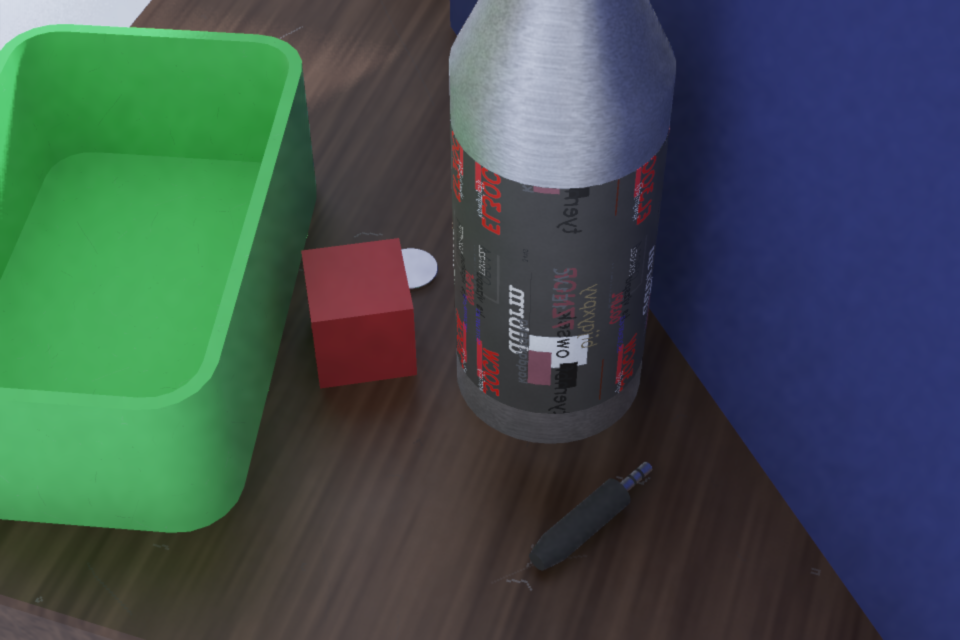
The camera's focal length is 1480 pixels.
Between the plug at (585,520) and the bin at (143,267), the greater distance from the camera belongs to the bin.
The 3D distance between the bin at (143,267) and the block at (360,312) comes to 9.8 centimeters.
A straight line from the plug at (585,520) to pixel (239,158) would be 20.5 centimeters long.
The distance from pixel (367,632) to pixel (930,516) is 15.8 centimeters.
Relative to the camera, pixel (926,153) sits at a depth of 32.7 centimeters.
